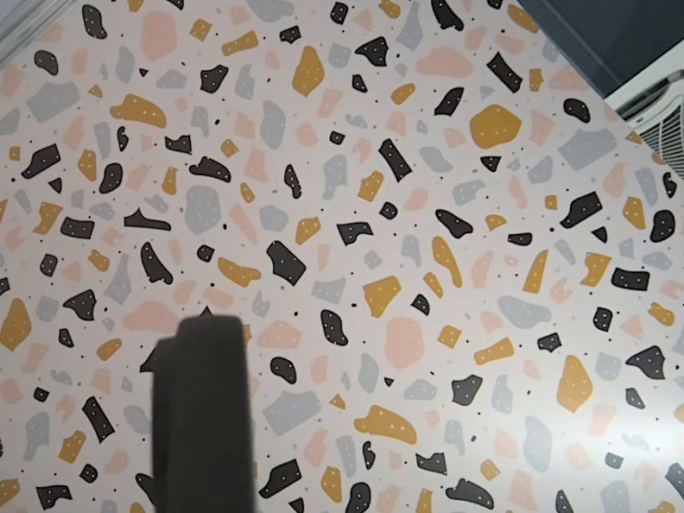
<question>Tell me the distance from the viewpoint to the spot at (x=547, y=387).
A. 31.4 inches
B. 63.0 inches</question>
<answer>A</answer>
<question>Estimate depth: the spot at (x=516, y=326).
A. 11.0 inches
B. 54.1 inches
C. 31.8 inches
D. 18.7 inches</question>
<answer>C</answer>
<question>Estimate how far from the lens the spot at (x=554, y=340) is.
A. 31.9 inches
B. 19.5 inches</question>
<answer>A</answer>
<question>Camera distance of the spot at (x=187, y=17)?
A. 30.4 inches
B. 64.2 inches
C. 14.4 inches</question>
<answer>A</answer>
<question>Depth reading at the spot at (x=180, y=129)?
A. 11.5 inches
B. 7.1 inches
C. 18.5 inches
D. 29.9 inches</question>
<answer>D</answer>
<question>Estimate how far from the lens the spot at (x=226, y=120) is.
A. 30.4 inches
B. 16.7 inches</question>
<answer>A</answer>
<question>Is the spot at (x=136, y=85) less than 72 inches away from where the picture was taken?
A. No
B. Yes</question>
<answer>B</answer>
